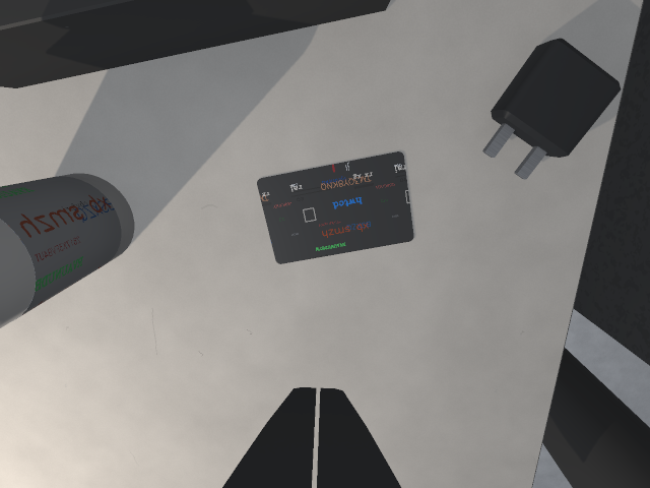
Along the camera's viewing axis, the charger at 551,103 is 18.1 centimetres out.
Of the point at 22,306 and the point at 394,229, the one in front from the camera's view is the point at 22,306.
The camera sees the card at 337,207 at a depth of 21.8 centimetres.
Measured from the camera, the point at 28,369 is 25.7 centimetres away.
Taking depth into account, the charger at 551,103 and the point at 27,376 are 36.7 centimetres apart.
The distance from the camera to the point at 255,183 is 21.6 centimetres.
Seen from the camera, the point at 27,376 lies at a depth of 25.9 centimetres.
